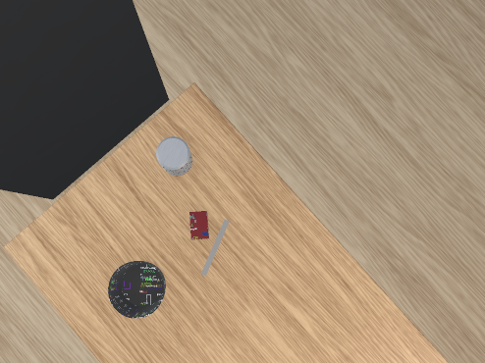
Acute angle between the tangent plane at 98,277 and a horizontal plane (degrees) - 0°
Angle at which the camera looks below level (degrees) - 84°
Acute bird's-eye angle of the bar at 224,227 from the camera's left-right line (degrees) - 67°
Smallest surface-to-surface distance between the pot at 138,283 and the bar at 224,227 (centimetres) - 7.6 cm
